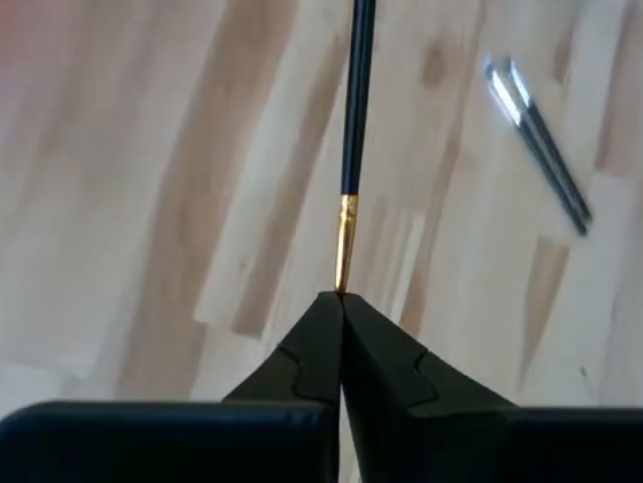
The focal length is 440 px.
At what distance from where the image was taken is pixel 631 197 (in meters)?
0.371

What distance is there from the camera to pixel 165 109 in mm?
263

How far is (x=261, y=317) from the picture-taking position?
26.9cm

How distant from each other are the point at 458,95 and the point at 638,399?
10.91 inches

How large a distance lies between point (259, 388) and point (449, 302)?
0.268 meters

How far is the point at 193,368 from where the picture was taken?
25.3 cm

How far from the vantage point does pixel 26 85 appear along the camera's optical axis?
0.240m

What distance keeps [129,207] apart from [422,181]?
0.196 m

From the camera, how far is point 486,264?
1.057 feet

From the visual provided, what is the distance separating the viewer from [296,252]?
27.9 cm

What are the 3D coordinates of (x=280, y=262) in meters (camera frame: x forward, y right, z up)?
(0.276, -0.026, -0.013)

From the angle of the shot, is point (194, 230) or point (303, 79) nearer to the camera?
point (194, 230)

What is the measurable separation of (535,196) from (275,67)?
0.713 ft

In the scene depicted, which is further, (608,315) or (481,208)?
(608,315)

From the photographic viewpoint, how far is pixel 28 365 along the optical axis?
0.744 ft

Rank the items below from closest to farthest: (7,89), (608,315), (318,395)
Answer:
(318,395) → (7,89) → (608,315)

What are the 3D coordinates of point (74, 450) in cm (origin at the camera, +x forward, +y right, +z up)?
(3.4, -2.0, -1.7)

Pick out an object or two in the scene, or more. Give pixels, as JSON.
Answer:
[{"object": "thin paintbrush", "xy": [352, 122]}]
